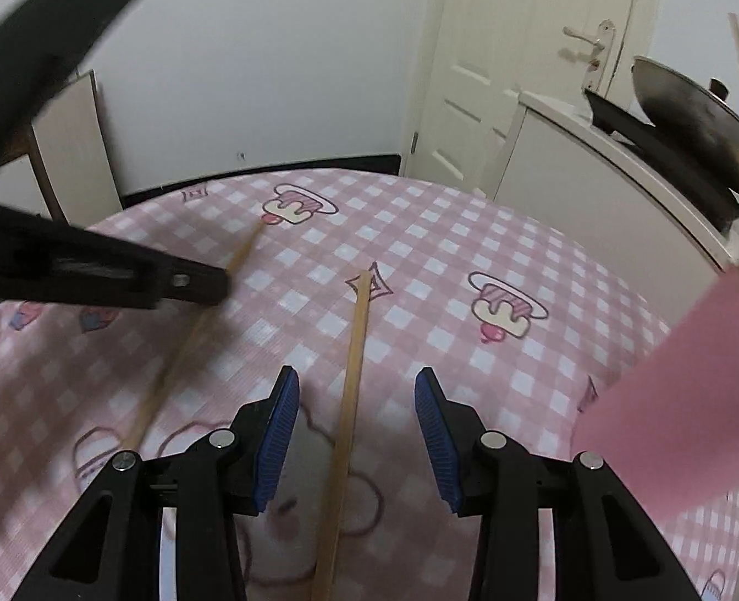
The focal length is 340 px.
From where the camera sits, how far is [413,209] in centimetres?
23.8

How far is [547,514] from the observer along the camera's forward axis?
110 millimetres

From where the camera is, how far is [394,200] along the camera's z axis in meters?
0.243

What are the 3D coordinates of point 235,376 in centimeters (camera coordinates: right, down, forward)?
(-5.7, 3.3, 13.6)

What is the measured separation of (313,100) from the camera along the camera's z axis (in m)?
1.250

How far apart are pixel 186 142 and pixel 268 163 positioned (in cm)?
39.3

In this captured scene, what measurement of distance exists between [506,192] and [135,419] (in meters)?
0.531

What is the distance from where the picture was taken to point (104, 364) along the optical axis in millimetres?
125

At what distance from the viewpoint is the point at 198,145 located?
46.95 inches

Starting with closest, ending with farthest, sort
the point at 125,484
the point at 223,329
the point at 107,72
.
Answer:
1. the point at 125,484
2. the point at 223,329
3. the point at 107,72

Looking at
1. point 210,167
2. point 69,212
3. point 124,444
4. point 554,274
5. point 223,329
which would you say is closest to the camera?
point 124,444

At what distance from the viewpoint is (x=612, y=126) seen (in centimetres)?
32.5

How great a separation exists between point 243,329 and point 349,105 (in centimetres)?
146.6

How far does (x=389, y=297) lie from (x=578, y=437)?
122 mm

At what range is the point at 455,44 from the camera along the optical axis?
102.1cm

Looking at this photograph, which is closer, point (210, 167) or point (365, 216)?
point (365, 216)

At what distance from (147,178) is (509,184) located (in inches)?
56.07

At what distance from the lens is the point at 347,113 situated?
1356 millimetres

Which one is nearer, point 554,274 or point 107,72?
point 554,274

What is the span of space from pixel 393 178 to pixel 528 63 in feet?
3.125

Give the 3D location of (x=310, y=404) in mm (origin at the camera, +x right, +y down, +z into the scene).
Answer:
(-24, 43, 134)

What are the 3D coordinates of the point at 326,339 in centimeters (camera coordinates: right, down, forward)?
(-2.0, 1.8, 15.7)

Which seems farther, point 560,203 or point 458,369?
point 560,203
